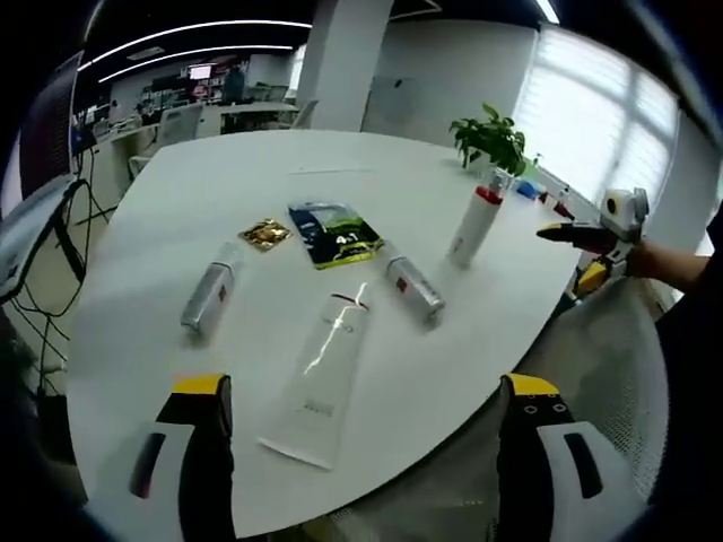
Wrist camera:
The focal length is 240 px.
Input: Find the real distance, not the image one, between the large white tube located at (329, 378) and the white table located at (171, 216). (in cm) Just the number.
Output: 40.1
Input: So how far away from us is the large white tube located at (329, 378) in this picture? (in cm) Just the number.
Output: 18.5
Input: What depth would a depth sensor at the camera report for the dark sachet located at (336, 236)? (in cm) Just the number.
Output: 35.7
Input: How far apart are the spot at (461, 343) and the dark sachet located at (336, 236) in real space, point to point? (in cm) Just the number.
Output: 23.2
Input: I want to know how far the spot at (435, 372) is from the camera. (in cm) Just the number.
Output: 22.8
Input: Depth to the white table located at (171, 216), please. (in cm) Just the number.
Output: 32.1
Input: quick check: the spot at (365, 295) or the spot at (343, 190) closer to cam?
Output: spot at (365, 295)
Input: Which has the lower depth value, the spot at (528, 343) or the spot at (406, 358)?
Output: spot at (406, 358)
